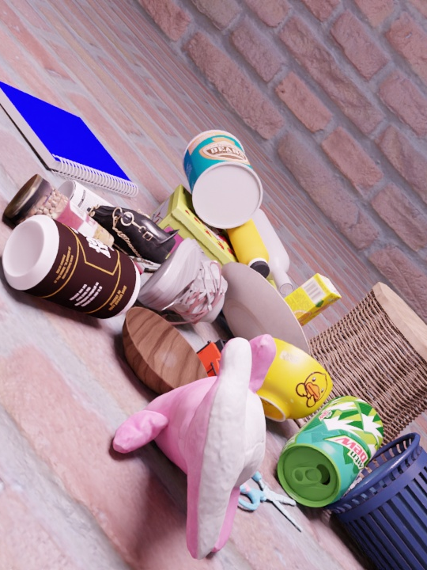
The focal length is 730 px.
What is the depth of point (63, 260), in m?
0.661
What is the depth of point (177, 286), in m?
0.843
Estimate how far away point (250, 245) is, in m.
1.027
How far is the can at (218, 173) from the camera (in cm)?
107.6
